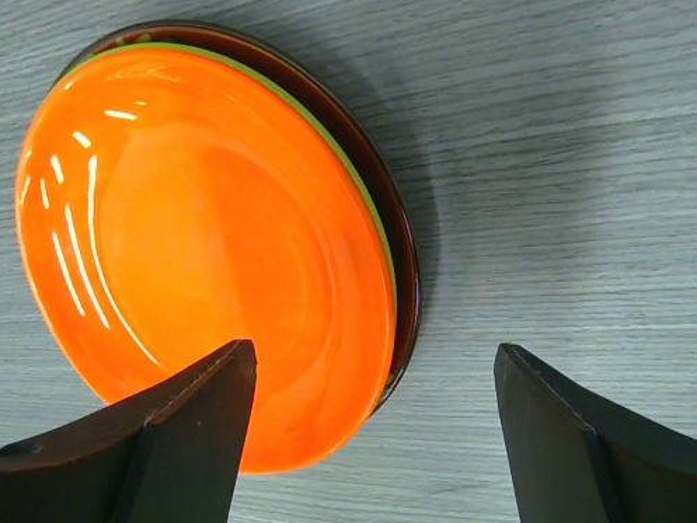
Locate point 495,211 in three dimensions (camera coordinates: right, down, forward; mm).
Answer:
(47, -16, 172)

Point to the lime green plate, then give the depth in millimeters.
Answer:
[310,117], 155 millimeters

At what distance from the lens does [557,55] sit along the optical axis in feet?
0.493

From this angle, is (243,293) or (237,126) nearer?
(237,126)

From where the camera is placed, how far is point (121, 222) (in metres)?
0.208

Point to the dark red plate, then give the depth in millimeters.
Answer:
(407, 251), 168 millimeters

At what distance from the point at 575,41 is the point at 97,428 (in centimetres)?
14.6

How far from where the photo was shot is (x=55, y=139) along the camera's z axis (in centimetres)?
19.4

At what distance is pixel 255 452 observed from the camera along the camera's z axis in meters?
0.202

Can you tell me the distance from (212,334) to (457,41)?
135mm

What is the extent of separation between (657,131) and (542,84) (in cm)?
3.4

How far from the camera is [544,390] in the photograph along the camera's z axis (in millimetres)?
103

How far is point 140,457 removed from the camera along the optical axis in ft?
0.268

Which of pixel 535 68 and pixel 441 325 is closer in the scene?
pixel 535 68

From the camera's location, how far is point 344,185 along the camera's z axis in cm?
15.4

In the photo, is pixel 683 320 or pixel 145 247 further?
pixel 145 247

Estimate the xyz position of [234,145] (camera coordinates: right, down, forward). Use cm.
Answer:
(-3.5, -3.6, 17.3)

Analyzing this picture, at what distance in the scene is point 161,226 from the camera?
203mm

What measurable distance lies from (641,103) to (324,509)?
0.209m
